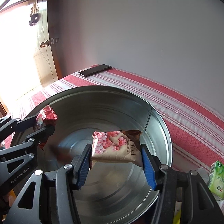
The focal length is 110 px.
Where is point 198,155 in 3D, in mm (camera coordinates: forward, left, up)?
(156, -185, -89)

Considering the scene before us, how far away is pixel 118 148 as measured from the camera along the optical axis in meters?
0.10

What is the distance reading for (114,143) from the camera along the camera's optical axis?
0.11 metres

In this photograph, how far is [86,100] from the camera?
0.24 meters

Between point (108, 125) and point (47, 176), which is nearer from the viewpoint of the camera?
point (47, 176)

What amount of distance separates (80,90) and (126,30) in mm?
355

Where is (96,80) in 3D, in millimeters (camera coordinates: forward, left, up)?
(410, 65, 125)

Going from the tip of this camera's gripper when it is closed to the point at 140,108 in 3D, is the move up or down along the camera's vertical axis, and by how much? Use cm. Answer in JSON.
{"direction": "up", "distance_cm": 5.2}

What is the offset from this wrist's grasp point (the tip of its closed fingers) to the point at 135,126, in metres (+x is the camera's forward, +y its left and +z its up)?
(0.087, -0.043, 0.015)

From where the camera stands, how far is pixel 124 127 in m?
0.22

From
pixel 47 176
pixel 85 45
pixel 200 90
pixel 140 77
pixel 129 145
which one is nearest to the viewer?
pixel 47 176

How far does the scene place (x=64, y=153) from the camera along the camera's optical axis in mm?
179

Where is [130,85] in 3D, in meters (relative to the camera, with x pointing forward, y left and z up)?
(0.368, -0.067, 0.096)

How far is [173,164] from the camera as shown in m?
0.15

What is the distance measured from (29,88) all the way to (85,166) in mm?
2624

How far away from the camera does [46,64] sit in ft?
2.64

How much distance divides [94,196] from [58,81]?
47.1 cm

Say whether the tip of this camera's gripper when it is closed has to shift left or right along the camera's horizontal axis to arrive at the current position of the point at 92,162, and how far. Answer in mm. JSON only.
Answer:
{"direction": "left", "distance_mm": 26}

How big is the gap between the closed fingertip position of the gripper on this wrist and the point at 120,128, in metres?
0.10

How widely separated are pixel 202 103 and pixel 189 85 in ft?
0.28

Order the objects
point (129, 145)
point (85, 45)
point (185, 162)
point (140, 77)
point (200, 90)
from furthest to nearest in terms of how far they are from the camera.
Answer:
point (85, 45), point (140, 77), point (200, 90), point (185, 162), point (129, 145)

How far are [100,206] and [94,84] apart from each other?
1.220ft

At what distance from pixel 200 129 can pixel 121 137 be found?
0.24 meters

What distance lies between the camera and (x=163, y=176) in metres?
0.06

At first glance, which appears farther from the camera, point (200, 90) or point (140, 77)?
point (140, 77)

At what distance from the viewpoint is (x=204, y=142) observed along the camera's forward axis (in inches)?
6.90

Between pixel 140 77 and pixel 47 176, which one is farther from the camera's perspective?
pixel 140 77
